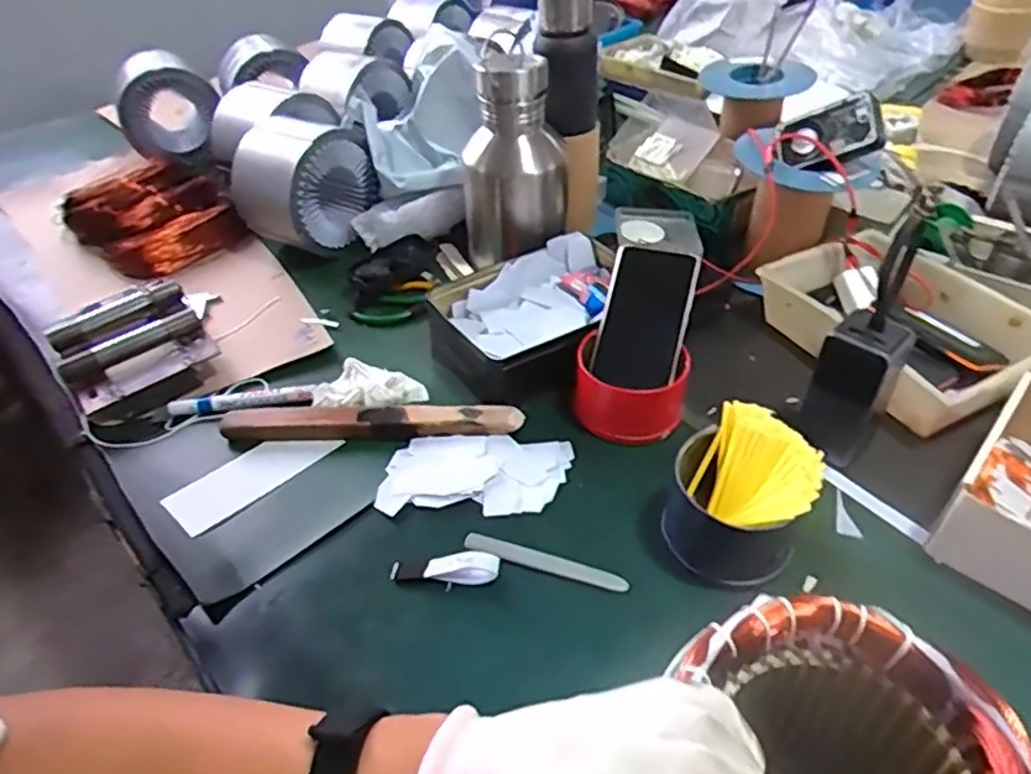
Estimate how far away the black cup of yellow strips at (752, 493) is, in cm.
52.8
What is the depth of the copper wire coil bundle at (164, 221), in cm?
94.5
